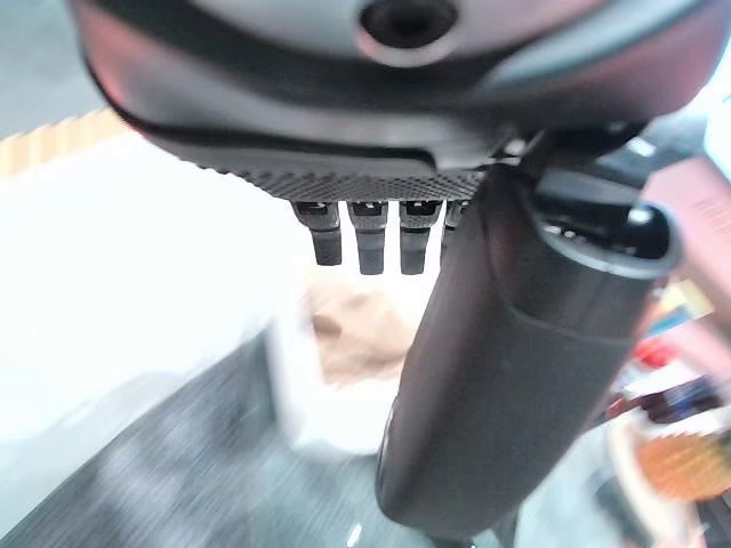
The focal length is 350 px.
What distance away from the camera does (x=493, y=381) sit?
7.0 cm

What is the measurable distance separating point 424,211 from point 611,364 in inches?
3.26

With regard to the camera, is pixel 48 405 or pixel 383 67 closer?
pixel 383 67

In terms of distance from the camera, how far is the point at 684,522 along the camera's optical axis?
0.52 meters

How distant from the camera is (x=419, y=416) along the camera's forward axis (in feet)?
0.28

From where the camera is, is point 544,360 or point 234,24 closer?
point 234,24

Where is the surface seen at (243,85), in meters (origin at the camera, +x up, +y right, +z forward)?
(0.028, -0.019, 0.047)

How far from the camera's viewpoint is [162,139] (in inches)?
2.26

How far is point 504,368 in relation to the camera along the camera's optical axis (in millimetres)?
68

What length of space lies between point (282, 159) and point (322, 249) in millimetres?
92

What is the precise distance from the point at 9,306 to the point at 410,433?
28.50 inches

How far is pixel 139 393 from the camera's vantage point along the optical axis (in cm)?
55.9

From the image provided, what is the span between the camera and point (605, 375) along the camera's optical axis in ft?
0.22

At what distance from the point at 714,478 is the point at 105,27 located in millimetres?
716

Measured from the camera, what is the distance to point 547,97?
1.83 inches

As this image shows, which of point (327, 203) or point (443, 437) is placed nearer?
point (443, 437)

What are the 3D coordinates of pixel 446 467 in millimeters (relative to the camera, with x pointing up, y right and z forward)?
(-45, 16, 87)
